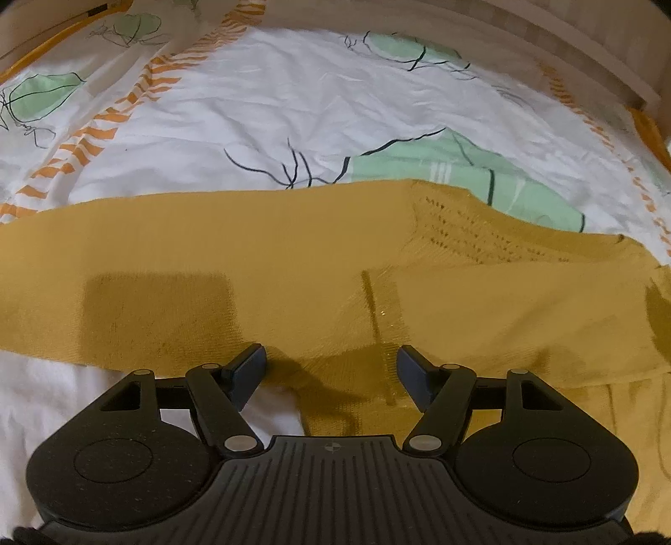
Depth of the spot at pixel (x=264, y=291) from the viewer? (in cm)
17.2
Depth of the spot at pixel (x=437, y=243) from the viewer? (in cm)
21.0
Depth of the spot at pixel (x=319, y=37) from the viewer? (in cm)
49.5
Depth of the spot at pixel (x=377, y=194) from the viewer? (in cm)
23.1
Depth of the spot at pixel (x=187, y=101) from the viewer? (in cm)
29.5
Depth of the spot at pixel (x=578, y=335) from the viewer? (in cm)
17.1
